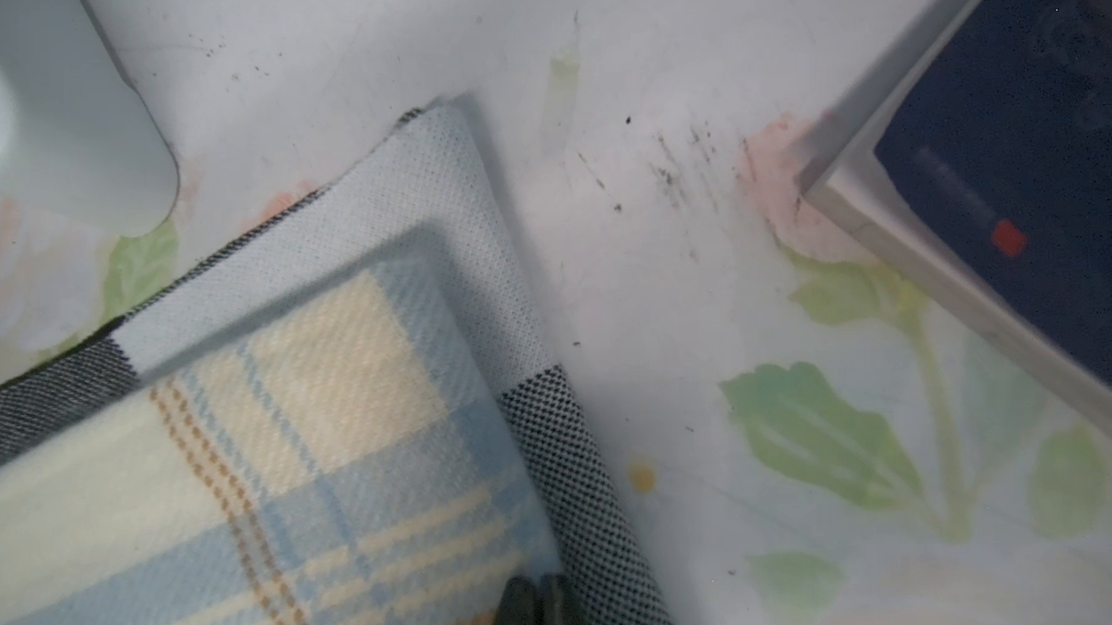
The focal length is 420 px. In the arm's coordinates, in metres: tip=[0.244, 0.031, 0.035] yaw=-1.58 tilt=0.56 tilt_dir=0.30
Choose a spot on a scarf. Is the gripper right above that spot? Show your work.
Scarf: pixel (250, 484)
Spot straight below the gripper: (547, 549)
Error right in the image ≈ -0.067 m
Error up in the image ≈ 0.022 m
Image right, in the arm's axes = (cos(yaw), sin(yaw)) = (cos(-1.58), sin(-1.58)) = (-0.009, -1.000)
Image up, in the arm's axes = (-sin(yaw), cos(yaw)) = (1.000, -0.009)
Move = error right × image right + error up × image up = -0.067 × (-0.009, -1.000) + 0.022 × (1.000, -0.009) = (0.023, 0.067) m
New position = tip + move = (0.244, 0.031) + (0.023, 0.067) = (0.267, 0.098) m
Length of the move = √(0.023² + 0.067²) = 0.071 m
Lined up (within 0.02 m)? 0.071 ≥ 0.02, so no
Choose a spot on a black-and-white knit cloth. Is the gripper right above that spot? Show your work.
Black-and-white knit cloth: pixel (583, 484)
Spot straight below the gripper: (547, 549)
Error right in the image ≈ 0.011 m
Error up in the image ≈ 0.021 m
Image right, in the arm's axes = (cos(yaw), sin(yaw)) = (cos(-1.58), sin(-1.58)) = (-0.009, -1.000)
Image up, in the arm's axes = (-sin(yaw), cos(yaw)) = (1.000, -0.009)
Move = error right × image right + error up × image up = 0.011 × (-0.009, -1.000) + 0.021 × (1.000, -0.009) = (0.021, -0.011) m
New position = tip + move = (0.244, 0.031) + (0.021, -0.011) = (0.265, 0.020) m
Length of the move = √(0.021² + (-0.011)²) = 0.024 m
Lined up (within 0.02 m)? 0.024 ≥ 0.02, so no
